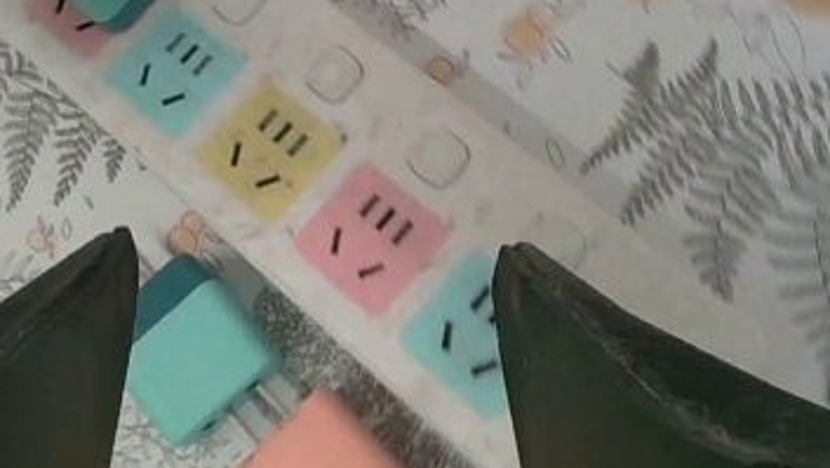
Query: Hey, is the pink socket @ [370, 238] off to the left of your fingertips? Return a boolean.
Result: False
Query: To head to the teal plug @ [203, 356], should the power strip move down or up in the image?
Result: Down.
Query: Which way across the photo must the teal plug be dragged so that it reaches the pink socket? Answer right or left.
Result: Right.
Query: Against the teal plug, is the pink socket down or up in the picture?
Result: Up.
Query: relative to the power strip, is the teal plug left or right in the picture?
Result: Left.
